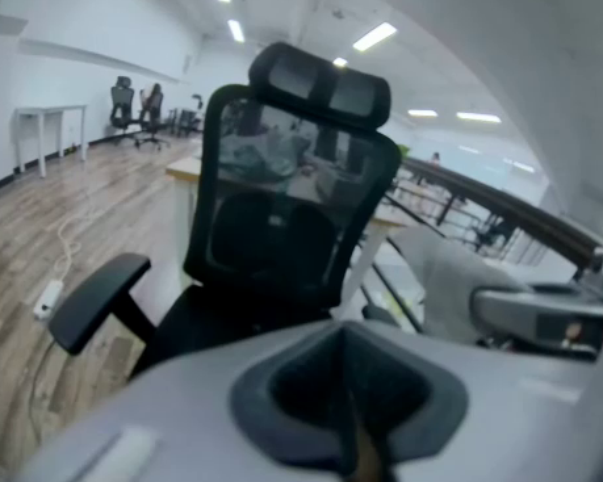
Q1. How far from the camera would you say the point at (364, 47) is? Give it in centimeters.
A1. About 247.1 centimeters.

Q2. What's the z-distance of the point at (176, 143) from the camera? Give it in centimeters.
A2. About 364.8 centimeters.

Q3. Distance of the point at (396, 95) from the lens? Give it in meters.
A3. About 3.996 meters.

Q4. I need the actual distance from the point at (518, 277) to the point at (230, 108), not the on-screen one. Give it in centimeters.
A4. About 59.4 centimeters.

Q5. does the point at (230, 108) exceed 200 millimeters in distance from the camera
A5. Yep.

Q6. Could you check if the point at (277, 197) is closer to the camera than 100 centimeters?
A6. Yep.

